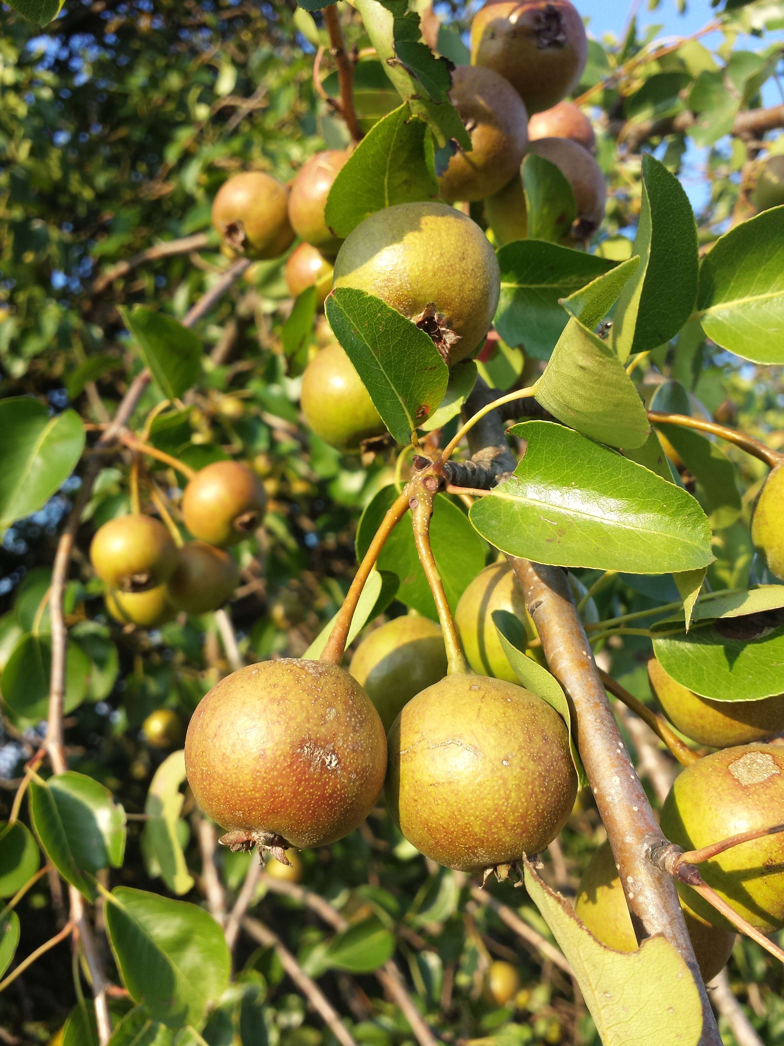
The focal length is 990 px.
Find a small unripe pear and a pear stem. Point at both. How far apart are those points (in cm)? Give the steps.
Small unripe pear: at (286, 754), depth ≈ 16.8 cm
Pear stem: at (433, 572), depth ≈ 18.9 cm
Offset in the image plane ≈ 4.0 cm
Depth offset = 18.9 − 16.8 = 2.1 cm
Distance = √(offset in the image plane² + depth offset²) = √(4.0² + 2.1²) = 4.5 cm
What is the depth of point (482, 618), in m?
0.22
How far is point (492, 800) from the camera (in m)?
0.17
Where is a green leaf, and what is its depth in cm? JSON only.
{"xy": [591, 509], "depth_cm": 18.4}
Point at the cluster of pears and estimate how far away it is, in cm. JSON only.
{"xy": [188, 566], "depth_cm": 37.1}
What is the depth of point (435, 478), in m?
0.20
